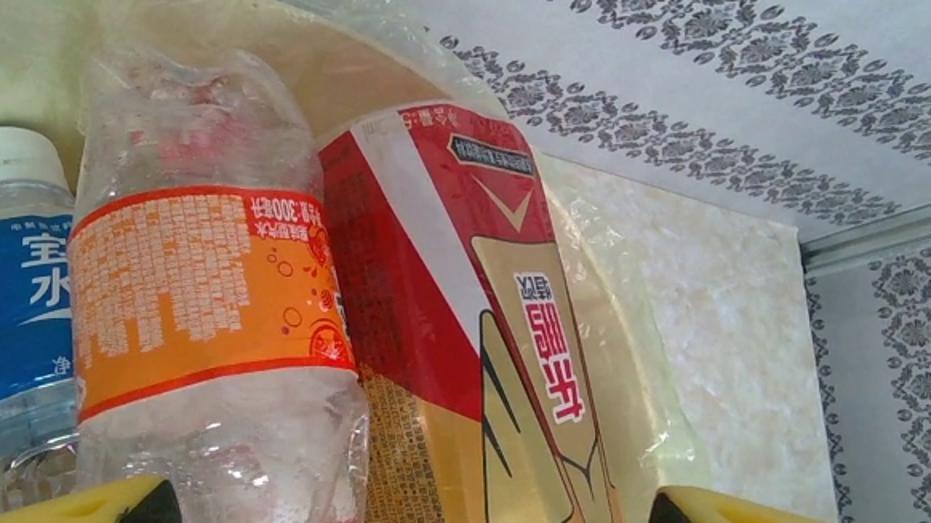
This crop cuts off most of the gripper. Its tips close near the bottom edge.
Input: Which horizontal and vertical shift centers the end effector on the bin located at x=2, y=53? Report lengths in millimetres. Answer in JSON. Positive means right and up.
Output: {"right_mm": -111, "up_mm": 54}
Input: How much should the end effector move right or left, up or down, and forward or back to get to the orange label located at x=203, y=291? Report lengths in millimetres. Answer in JSON. Use signs: + is right and up and forward.
Output: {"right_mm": -42, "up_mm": 15, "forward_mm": 42}
Input: how far in front of the tool tip is the bin located at x=2, y=53, along the approach
Report lengths in millimetres. Answer in JSON.
Output: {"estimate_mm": 107}
